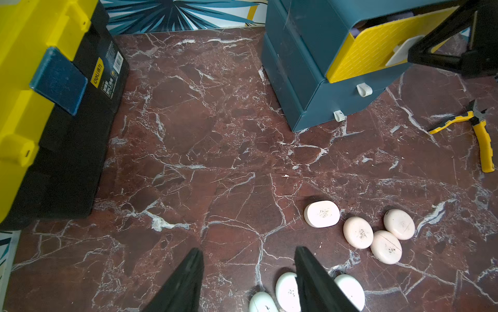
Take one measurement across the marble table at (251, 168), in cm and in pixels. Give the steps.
Real size ≈ 57.6 cm
Edges: (251, 28), (251, 294)
Apparent size = 294 - 28 = 266 px
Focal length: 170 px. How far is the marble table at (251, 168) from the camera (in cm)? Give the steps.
Distance from the camera = focal length * real size / apparent size = 170 * 57.6 / 266 = 36.8 cm
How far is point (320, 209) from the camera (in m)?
0.307
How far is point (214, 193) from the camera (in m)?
0.332
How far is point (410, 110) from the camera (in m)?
0.427
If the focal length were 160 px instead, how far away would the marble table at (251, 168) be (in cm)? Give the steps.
Distance from the camera = focal length * real size / apparent size = 160 * 57.6 / 266 = 34.6 cm
